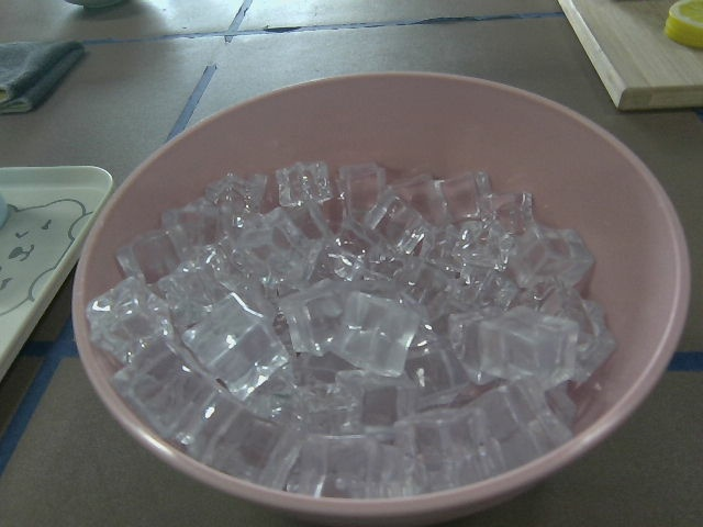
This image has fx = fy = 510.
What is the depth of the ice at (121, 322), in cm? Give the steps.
Actual span ≈ 2.6 cm
Edges: (91, 340), (163, 300)
Apparent span = √((163 − 91)² + (340 − 300)²) = 82 px
Depth = focal length × actual span ÷ apparent span = 510 × 2.6 ÷ 82 = 16.2 cm
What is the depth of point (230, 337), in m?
0.165
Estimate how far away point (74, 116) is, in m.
0.446
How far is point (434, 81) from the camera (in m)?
0.240
